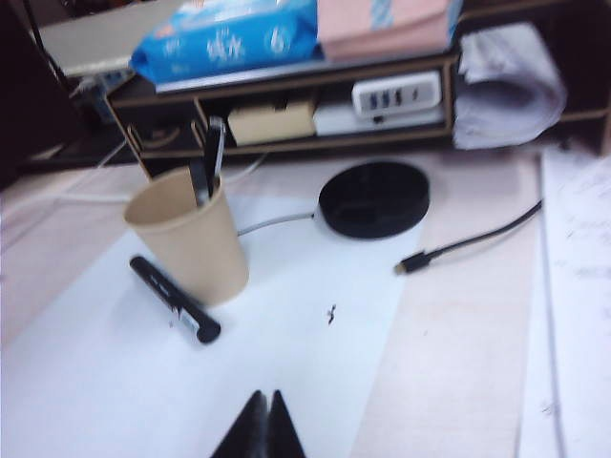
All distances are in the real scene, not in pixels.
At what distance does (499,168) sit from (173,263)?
0.980 ft

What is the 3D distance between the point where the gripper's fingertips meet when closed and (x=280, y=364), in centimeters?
20.3

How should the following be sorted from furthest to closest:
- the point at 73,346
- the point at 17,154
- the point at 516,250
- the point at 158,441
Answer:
the point at 17,154, the point at 73,346, the point at 516,250, the point at 158,441

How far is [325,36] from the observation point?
0.356m

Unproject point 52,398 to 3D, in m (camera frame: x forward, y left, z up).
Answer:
(0.315, 0.188, -0.124)

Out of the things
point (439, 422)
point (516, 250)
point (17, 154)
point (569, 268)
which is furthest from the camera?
point (17, 154)

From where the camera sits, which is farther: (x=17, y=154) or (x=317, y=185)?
(x=17, y=154)

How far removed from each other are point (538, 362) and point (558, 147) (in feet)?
0.776

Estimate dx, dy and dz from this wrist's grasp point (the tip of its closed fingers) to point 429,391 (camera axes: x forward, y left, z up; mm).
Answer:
(157, -77, -58)

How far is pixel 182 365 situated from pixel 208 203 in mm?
118

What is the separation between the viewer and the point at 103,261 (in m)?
0.437

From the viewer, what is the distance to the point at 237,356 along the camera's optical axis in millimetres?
305

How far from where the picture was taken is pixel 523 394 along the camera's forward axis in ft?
0.781

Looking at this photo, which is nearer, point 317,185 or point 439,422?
point 439,422

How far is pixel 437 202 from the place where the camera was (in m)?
0.385

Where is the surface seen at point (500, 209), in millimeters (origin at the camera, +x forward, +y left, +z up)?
(359, -156, 15)

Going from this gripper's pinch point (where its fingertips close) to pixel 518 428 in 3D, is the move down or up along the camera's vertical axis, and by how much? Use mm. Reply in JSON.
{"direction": "down", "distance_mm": 67}

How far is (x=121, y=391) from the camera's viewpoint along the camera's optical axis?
30.6cm

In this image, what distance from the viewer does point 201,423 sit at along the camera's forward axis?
0.271m

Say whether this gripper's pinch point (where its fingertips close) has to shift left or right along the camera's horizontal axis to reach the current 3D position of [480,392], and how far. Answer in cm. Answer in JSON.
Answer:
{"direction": "right", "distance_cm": 10.4}

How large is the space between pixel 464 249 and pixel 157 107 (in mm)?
338

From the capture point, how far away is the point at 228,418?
0.270 meters

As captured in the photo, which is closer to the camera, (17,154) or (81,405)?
(81,405)

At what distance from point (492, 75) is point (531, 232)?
121 mm

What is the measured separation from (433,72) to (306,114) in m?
0.128

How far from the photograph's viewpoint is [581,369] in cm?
24.0

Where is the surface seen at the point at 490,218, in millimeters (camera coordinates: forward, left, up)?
(353, -145, 8)
